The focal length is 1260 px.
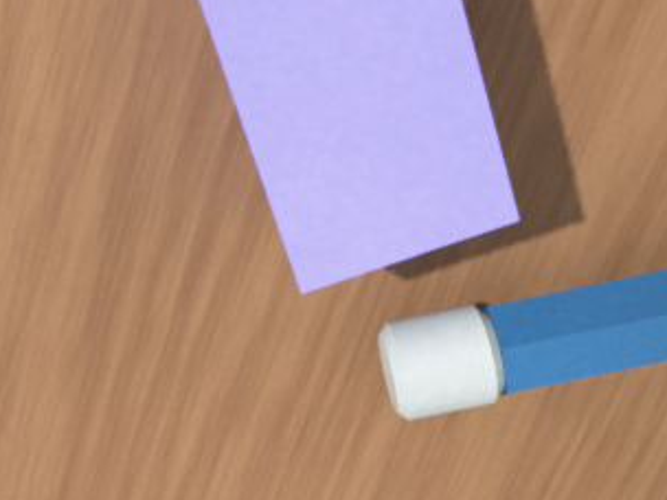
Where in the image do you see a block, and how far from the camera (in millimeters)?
(347,55), 100 millimeters

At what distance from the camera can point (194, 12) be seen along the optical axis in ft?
0.39

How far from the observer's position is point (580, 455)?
0.15 meters

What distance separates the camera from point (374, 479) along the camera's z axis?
14.3 cm

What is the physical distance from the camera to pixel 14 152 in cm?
12.2
